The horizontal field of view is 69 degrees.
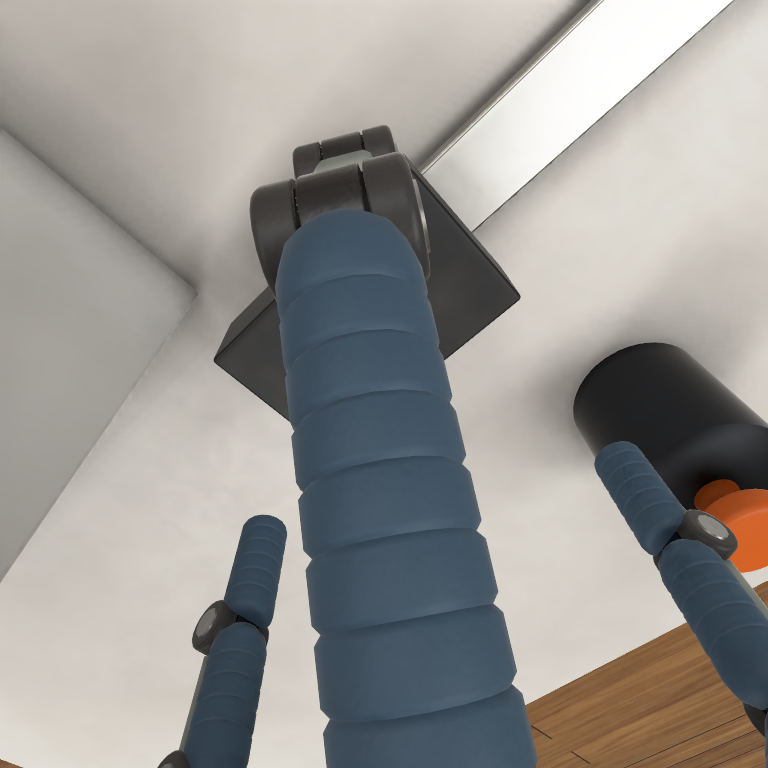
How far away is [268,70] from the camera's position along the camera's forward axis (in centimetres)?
27.9

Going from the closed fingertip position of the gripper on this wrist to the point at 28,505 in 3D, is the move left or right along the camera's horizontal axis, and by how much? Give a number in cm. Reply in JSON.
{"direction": "left", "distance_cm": 11.9}

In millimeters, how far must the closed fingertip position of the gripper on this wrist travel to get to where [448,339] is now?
99

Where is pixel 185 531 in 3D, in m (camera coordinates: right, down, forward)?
(-0.156, 0.116, 0.435)

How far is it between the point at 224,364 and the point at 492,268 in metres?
0.135

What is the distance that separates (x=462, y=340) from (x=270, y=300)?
0.094 metres

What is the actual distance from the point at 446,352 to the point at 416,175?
3.32 inches

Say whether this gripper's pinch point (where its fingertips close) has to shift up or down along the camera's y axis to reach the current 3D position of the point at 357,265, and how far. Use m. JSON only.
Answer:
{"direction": "up", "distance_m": 0.019}

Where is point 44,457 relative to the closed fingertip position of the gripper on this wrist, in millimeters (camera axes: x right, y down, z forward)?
(-123, 16, 8)

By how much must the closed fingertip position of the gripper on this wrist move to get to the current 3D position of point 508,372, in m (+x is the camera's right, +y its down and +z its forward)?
(0.074, -0.016, 0.198)

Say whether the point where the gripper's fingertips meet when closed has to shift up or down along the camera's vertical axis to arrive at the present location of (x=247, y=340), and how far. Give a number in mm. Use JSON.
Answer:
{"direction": "up", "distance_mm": 29}

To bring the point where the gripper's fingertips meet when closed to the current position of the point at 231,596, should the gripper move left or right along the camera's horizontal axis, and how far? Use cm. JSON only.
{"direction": "left", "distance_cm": 5.6}

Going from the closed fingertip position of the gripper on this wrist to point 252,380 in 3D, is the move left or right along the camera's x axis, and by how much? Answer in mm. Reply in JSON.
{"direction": "left", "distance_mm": 75}

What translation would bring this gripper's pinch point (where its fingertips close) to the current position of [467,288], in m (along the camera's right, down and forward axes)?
(0.028, -0.052, 0.079)

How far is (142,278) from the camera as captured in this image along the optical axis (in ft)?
0.977

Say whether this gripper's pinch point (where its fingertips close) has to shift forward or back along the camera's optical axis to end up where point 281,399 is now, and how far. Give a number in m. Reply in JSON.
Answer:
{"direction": "forward", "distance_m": 0.106}

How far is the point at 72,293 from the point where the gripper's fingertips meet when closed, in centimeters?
17.2

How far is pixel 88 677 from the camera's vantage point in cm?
52.5

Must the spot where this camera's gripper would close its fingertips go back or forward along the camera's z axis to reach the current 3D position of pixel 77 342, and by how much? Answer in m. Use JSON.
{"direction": "forward", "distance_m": 0.054}

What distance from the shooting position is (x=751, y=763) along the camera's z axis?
7.123ft
